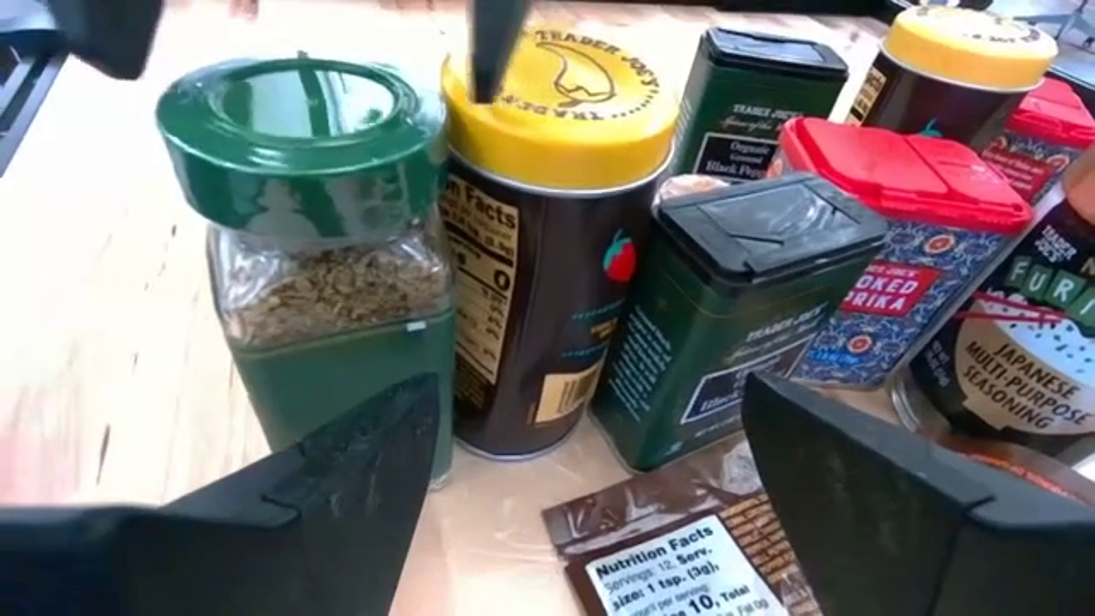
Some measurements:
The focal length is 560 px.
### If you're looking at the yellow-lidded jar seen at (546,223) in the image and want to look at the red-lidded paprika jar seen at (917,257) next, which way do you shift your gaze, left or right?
right

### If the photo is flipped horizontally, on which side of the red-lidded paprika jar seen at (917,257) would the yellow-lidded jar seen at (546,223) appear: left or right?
right

